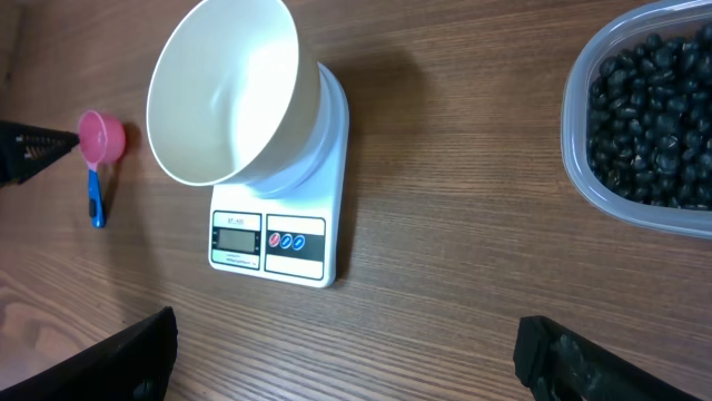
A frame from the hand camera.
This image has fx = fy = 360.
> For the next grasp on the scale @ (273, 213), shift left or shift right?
left
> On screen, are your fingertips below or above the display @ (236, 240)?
below
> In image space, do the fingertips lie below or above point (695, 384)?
above
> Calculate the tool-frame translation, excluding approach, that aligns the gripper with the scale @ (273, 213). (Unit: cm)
8 cm left and 8 cm down
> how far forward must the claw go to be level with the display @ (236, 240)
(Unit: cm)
approximately 24 cm
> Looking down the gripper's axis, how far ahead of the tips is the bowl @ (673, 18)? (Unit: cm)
approximately 13 cm
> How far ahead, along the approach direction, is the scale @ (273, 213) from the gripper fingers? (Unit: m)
approximately 0.24 m
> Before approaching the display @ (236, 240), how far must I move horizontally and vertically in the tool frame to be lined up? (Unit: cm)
12 cm left and 12 cm down
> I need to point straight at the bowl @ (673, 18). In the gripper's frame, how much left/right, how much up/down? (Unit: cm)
16 cm right and 8 cm up
